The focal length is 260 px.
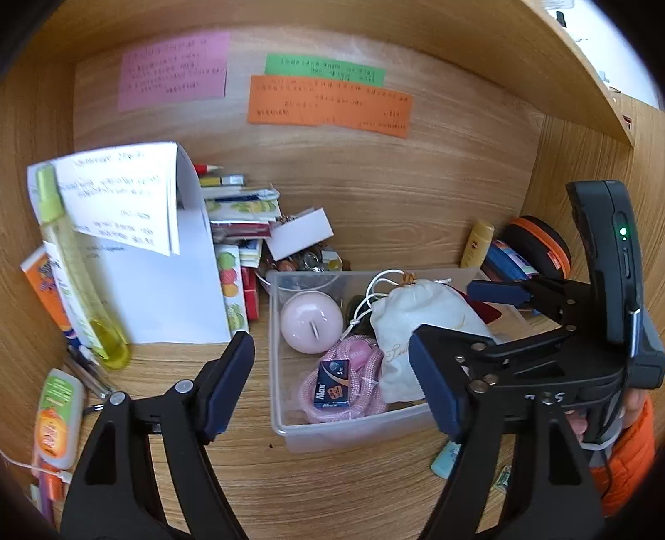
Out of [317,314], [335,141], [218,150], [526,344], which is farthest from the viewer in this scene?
[335,141]

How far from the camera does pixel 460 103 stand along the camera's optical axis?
28.9cm

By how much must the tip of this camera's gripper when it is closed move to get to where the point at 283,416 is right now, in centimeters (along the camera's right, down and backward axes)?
(-3.0, 5.7, -0.7)

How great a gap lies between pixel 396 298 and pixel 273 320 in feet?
0.342

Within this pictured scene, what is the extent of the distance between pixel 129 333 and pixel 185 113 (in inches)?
10.50

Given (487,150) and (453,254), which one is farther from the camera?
(453,254)

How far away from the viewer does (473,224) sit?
425 millimetres

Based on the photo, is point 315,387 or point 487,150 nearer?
point 315,387

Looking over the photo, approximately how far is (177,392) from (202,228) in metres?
0.145

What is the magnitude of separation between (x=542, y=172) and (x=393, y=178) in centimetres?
34.1

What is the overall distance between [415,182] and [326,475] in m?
0.378

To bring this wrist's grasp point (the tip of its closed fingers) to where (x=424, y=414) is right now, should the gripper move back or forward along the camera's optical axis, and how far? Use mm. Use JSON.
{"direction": "forward", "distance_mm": 29}

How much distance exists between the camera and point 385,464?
0.165 metres

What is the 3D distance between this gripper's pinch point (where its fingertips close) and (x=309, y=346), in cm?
10.8

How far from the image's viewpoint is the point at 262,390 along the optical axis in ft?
0.715

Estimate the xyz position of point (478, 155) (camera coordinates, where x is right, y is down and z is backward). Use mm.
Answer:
(245, -189, -347)

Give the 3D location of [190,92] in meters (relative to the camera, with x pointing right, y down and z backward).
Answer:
(-0.165, -0.205, -0.211)

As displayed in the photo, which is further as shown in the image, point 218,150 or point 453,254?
point 453,254

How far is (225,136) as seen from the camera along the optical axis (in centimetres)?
25.7

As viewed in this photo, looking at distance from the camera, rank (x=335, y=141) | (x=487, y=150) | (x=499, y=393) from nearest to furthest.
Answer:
(x=499, y=393), (x=335, y=141), (x=487, y=150)

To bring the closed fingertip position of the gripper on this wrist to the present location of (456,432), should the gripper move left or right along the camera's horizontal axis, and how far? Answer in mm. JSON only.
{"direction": "right", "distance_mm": 37}

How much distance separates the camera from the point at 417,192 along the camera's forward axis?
362 millimetres

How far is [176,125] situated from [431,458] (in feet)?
1.448

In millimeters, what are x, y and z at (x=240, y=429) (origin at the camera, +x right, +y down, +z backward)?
(-81, 140, -180)

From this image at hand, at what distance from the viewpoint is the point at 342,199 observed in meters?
0.342

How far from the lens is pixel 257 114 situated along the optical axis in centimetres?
25.2

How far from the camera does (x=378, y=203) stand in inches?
14.11
